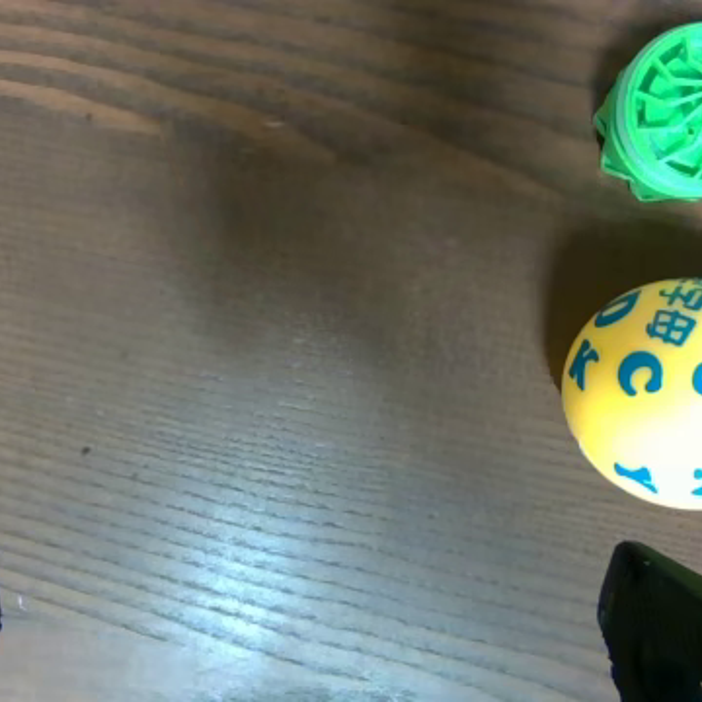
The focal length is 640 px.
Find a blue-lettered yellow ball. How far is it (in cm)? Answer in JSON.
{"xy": [695, 379], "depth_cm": 15.7}
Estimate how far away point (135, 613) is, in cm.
23.2
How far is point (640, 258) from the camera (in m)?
0.22
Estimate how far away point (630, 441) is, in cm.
16.9
